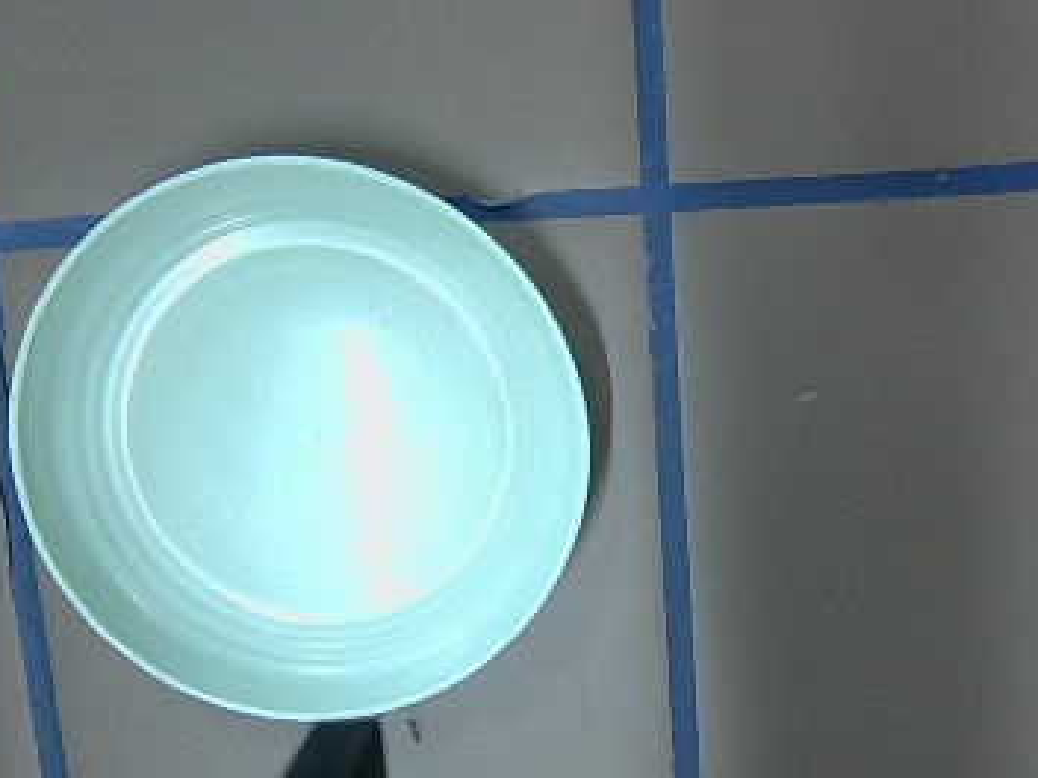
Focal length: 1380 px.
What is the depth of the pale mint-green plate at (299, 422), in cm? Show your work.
True span: about 19.9 cm
Edges: (92, 232), (505, 644)
Apparent span = sqrt((505 - 92)^2 + (644 - 232)^2) = 583 px
Distance from the camera = focal length * true span / apparent span = 1380 * 19.9 / 583 = 47.1 cm
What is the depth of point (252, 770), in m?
0.52
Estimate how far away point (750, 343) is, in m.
0.49
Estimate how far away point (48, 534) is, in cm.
48.1
